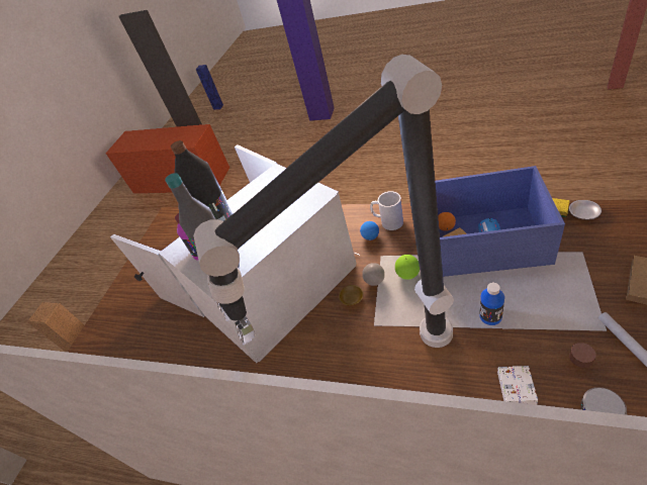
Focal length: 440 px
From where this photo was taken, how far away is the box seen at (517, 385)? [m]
1.05
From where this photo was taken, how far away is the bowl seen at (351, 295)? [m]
1.38
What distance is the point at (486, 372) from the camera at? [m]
1.12
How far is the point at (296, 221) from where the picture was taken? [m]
1.19
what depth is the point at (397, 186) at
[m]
2.85
